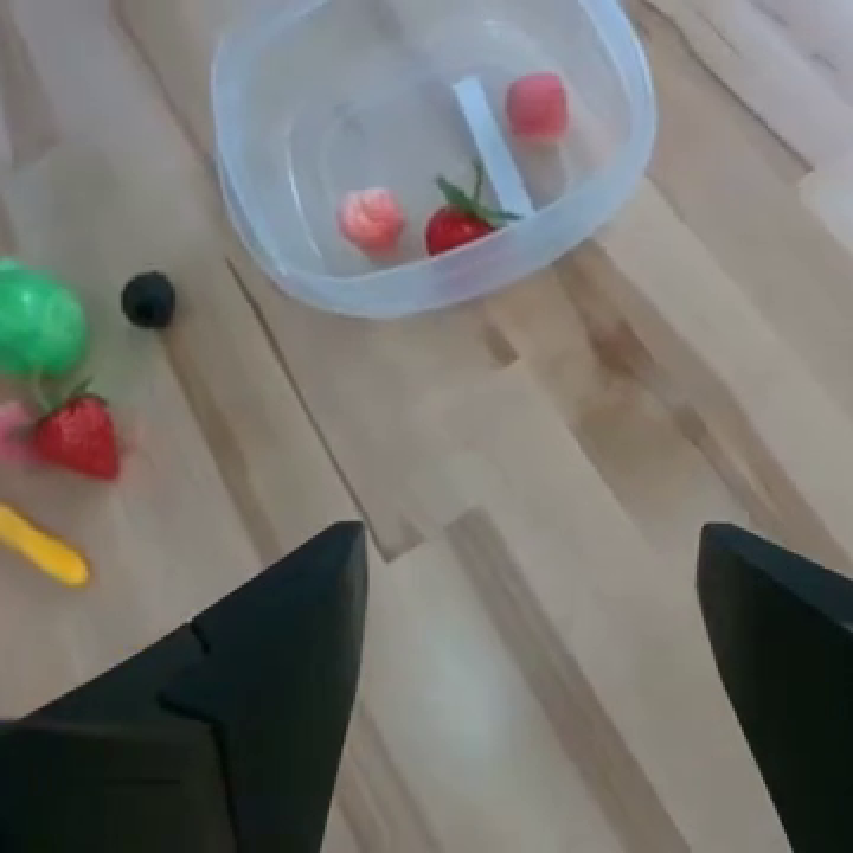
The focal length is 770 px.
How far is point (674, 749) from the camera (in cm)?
26.1
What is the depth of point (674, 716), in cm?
26.4
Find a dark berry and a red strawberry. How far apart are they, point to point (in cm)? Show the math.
Dark berry: pixel (148, 297), depth: about 33.9 cm
Red strawberry: pixel (74, 446), depth: about 31.3 cm
Offset in the image plane: about 6.8 cm
Depth offset = 33.9 - 31.3 = 2.6 cm
Total distance = sqrt(offset in the image plane^2 + depth offset^2) = sqrt(6.8^2 + 2.6^2) = 7.3 cm
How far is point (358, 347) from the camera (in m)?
0.33
